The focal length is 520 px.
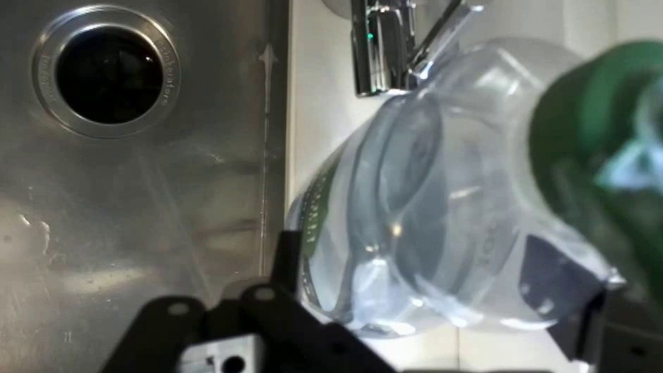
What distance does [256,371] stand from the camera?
0.117 meters

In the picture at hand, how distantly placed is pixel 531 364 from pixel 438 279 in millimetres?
199

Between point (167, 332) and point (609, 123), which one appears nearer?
point (609, 123)

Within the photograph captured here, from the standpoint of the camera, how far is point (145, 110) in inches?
17.94

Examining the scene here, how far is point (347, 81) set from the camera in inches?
11.82

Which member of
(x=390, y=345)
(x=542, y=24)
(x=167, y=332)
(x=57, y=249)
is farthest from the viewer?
(x=57, y=249)

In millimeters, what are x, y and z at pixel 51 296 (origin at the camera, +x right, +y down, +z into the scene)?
(-223, 88, 402)

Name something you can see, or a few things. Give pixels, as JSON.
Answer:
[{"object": "clear spray bottle", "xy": [462, 195]}]

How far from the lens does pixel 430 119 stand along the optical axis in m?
0.112

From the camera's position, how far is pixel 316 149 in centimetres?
29.1

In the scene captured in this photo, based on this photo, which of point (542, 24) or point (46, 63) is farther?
point (46, 63)

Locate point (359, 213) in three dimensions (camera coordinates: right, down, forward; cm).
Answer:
(0.7, 0.7, 13.9)

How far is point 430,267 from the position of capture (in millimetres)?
111

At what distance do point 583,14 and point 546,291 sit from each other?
16.1 centimetres

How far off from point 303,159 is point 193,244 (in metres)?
0.188

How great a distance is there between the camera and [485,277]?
0.102m

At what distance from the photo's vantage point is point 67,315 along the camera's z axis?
40.3cm

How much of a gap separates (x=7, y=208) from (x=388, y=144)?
1.287ft
